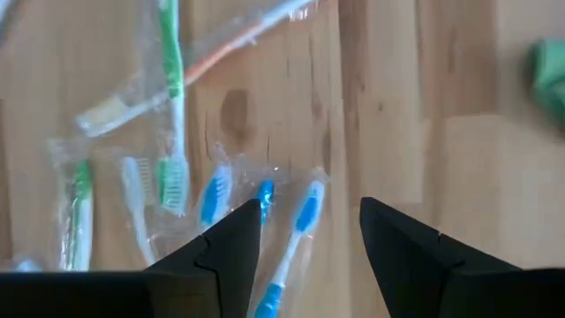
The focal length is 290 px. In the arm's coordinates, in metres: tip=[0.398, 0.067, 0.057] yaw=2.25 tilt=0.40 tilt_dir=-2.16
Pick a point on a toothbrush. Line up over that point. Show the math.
Toothbrush: at (309, 212)
Where the gripper would land: (319, 192)
Offset right in the picture ≈ -0.006 m
Offset up in the picture ≈ -0.012 m
Picture right, in the arm's axes = (cos(yaw), sin(yaw)) = (cos(2.25), sin(2.25)) = (-0.628, 0.778)
Picture up, in the arm's axes = (-sin(yaw), cos(yaw)) = (-0.778, -0.628)
Move = offset right × picture right + offset up × picture up = -0.006 × (-0.628, 0.778) + (-0.012) × (-0.778, -0.628) = (0.013, 0.003) m
Target = tip + move = (0.398, 0.067) + (0.013, 0.003) = (0.411, 0.070) m
Distance to move = √(0.013² + 0.003²) = 0.013 m
Already lined up (within 0.02 m)? 0.013 < 0.02, so yes
